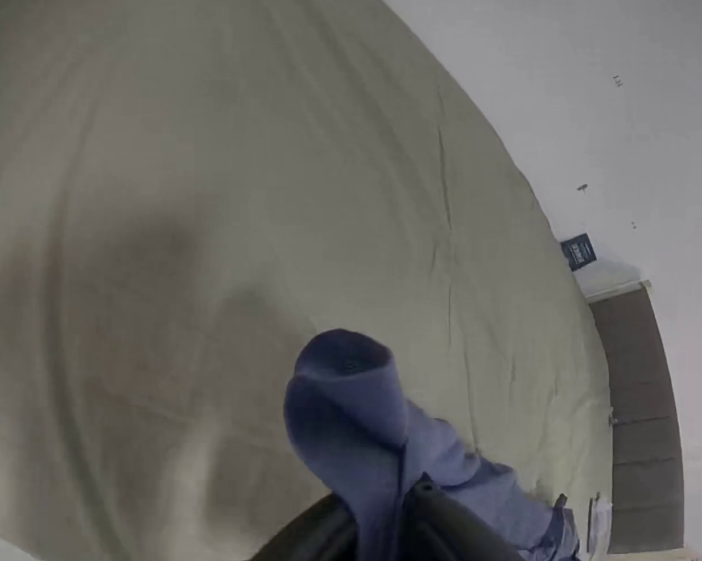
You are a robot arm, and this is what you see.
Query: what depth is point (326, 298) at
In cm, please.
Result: 22.6 cm
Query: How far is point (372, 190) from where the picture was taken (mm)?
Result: 303 mm
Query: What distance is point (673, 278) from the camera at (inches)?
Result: 40.2 in
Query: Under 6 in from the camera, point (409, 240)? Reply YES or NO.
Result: NO
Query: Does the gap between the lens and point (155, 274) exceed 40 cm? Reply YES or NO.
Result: NO
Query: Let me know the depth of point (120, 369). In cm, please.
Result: 13.0 cm
